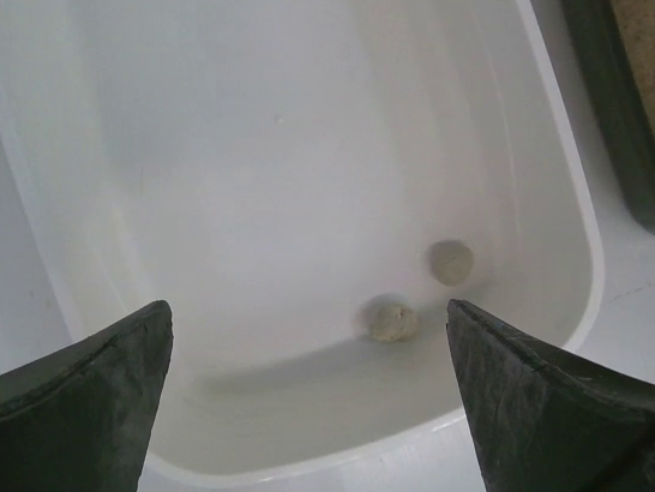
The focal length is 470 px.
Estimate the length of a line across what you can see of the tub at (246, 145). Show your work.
True span: about 32.9 cm
Edges: (37, 247), (558, 93)
Span in the image = sqrt((558 - 37)^2 + (247 - 93)^2) = 543 px
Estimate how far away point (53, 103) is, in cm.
33.7
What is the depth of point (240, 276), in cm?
36.3
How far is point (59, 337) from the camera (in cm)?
35.7
